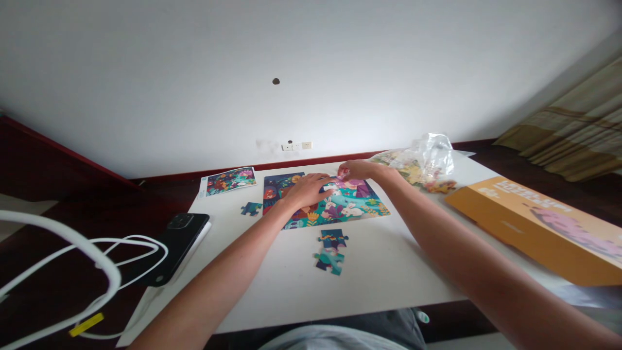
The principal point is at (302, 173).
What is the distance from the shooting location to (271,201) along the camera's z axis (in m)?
0.423

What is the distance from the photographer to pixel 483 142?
151.9 cm

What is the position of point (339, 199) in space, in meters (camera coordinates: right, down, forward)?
(0.098, 0.091, 0.404)

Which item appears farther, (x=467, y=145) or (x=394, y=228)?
(x=467, y=145)

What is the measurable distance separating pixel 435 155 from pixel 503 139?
7.147ft

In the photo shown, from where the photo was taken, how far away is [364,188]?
1.418 feet

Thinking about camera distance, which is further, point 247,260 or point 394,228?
point 394,228

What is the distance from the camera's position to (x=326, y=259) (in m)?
0.294

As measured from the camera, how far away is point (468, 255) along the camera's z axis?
21.3 cm

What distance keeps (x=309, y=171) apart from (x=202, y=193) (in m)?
0.352

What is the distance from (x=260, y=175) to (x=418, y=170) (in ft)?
1.523

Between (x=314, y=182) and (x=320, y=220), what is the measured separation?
124mm

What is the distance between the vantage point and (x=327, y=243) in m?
0.319

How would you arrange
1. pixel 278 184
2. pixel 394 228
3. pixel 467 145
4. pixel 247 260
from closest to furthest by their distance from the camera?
pixel 247 260 < pixel 394 228 < pixel 278 184 < pixel 467 145

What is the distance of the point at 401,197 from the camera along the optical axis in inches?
11.36

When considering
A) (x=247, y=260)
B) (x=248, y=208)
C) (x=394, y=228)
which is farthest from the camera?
(x=248, y=208)

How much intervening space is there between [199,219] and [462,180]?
0.680 m

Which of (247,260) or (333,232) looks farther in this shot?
(333,232)

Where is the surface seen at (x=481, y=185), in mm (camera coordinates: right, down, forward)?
(404, 33, 338)

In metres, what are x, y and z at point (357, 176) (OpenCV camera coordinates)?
(0.135, 0.008, 0.372)

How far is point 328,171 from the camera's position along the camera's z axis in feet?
1.673

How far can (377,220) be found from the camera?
1.154 ft

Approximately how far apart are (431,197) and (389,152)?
0.221 m
